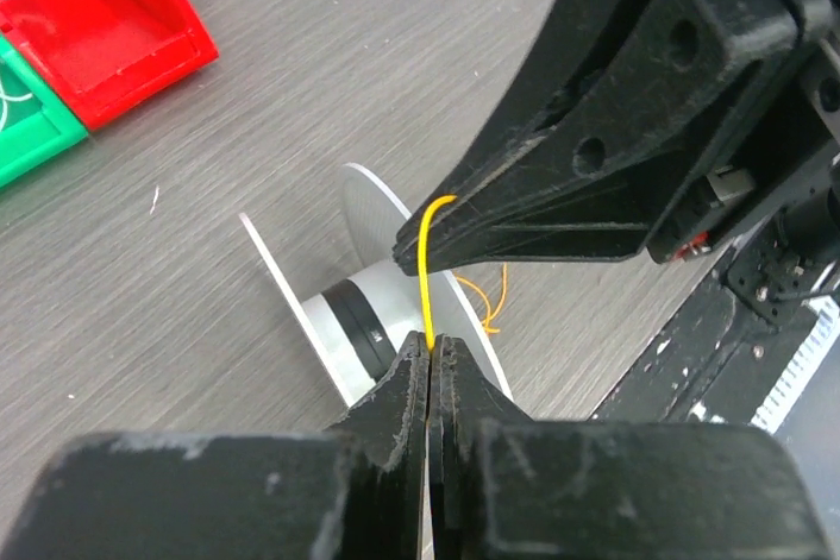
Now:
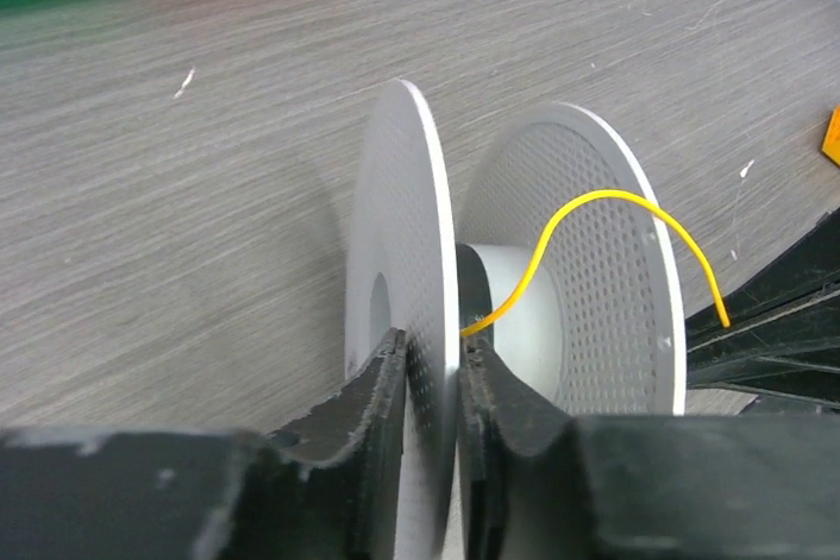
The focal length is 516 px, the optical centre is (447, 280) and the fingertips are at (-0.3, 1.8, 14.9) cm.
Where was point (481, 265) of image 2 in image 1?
[361, 293]
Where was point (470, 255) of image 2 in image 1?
[352, 286]
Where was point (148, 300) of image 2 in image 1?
[174, 368]
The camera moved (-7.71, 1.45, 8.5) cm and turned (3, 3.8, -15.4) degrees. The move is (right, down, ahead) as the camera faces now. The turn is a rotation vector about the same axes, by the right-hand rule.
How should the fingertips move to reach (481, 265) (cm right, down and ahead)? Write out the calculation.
Match in image 1: (361, 293)
Lens distortion: small
Corrected for the turn = (361, 293) rotated by (-3, -3.8, 15.4) degrees = (322, 292)
Parallax in x = 322 − 481 = -159 px
Pixels from centre = 322 − 447 = -125 px
Depth = (focal length × move right − pixels from centre × move ahead) / parallax = (516 × (-7.71) − (-125) × 8.5) / (-159) = (-3978.36 − (-1062.5)) / (-159) = -2915.86 / (-159) = 18.3 cm
Right of the camera = (x − centre x) × depth / focal length = (481 − 447) × 18.3 / 516 = 1.2 cm
Down from the camera = (y − centre y) × depth / focal length = (265 − 280) × 18.3 / 516 = -0.5 cm
Offset = (right, down, depth) − fingertips = (1.2, -0.5, 18.3) − (-0.3, 1.8, 14.9) = (1.5, -2.3, 3.4) cm
Between the fingers? no
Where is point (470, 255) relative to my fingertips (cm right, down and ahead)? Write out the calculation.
Match in image 1: (352, 286)
Lens distortion: small
Corrected for the turn = (352, 286) rotated by (-3, -3.8, 15.4) degrees = (315, 283)
Parallax in x = 315 − 470 = -155 px
Pixels from centre = 315 − 447 = -132 px
Depth = (focal length × move right − pixels from centre × move ahead) / parallax = (516 × (-7.71) − (-132) × 8.5) / (-155) = (-3978.36 − (-1122)) / (-155) = -2856.36 / (-155) = 18.4 cm
Right of the camera = (x − centre x) × depth / focal length = (470 − 447) × 18.4 / 516 = 0.8 cm
Down from the camera = (y − centre y) × depth / focal length = (255 − 280) × 18.4 / 516 = -0.9 cm
Offset = (right, down, depth) − fingertips = (0.8, -0.9, 18.4) − (-0.3, 1.8, 14.9) = (1.1, -2.7, 3.5) cm
Between the fingers? no
